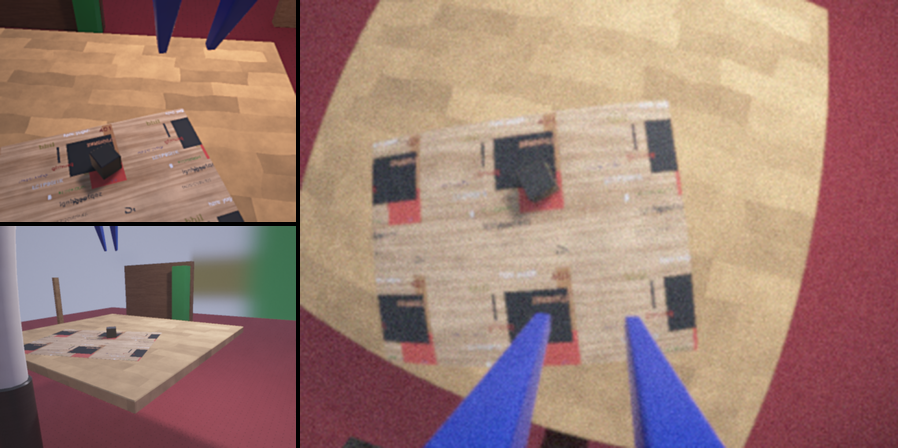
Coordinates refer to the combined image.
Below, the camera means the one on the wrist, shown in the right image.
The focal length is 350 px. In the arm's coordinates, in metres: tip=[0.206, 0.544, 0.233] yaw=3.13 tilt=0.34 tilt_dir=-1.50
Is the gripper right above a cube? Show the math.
Cube: at (537, 181)
Spot straight below the gripper: (602, 269)
Offset right in the picture ≈ -0.083 m
Offset up in the picture ≈ 0.111 m
Picture right, in the arm's axes = (cos(yaw), sin(yaw)) = (cos(3.13), sin(3.13)) = (-1.000, 0.012)
Picture up, in the arm's axes = (-sin(yaw), cos(yaw)) = (-0.012, -1.000)
Move = offset right × picture right + offset up × picture up = -0.083 × (-1.000, 0.012) + 0.111 × (-0.012, -1.000) = (0.082, -0.112) m
Target = tip + move = (0.206, 0.544) + (0.082, -0.112) = (0.288, 0.432) m
Length of the move = √(0.082² + (-0.112)²) = 0.139 m
Lined up (within 0.02 m)? 0.139 ≥ 0.02, so no
